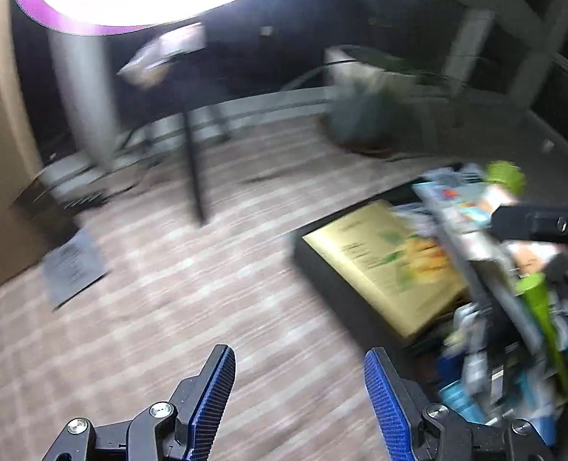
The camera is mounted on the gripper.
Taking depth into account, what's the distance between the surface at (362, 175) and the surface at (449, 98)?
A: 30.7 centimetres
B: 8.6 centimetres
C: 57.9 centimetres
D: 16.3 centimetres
C
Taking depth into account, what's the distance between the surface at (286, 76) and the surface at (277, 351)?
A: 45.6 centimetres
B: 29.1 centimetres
A
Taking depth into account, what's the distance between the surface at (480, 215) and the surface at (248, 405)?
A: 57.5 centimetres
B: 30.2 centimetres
B
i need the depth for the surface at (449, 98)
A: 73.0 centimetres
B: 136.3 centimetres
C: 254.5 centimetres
A
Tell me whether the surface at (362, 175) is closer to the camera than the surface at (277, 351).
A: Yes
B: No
B
